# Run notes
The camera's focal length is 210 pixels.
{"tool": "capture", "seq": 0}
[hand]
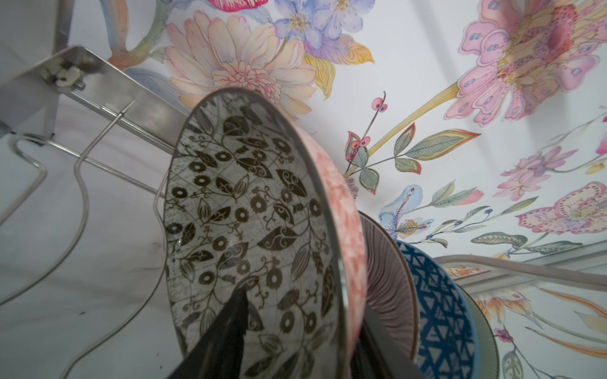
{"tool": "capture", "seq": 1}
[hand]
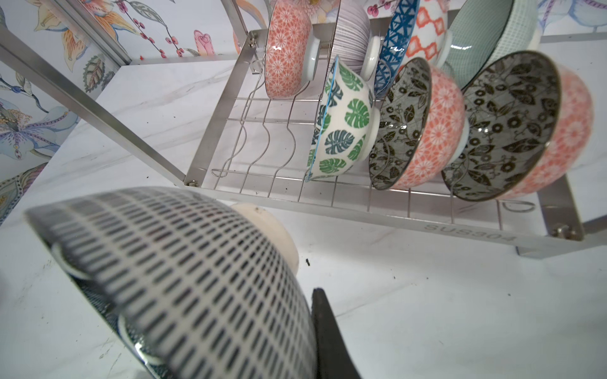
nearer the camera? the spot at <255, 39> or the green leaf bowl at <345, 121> The green leaf bowl at <345, 121>.
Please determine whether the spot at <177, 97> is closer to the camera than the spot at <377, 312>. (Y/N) N.
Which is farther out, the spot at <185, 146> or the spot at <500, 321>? The spot at <185, 146>.
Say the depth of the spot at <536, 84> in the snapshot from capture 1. 0.179m.
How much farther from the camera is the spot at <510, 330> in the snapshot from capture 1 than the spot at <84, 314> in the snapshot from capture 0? 0.079m.
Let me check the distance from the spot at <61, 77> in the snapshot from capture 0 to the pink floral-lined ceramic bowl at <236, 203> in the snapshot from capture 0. 0.104m.
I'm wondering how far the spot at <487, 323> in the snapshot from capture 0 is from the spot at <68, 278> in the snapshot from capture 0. 0.300m.
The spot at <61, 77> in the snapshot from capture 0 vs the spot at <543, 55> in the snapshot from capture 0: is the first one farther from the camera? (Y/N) N.
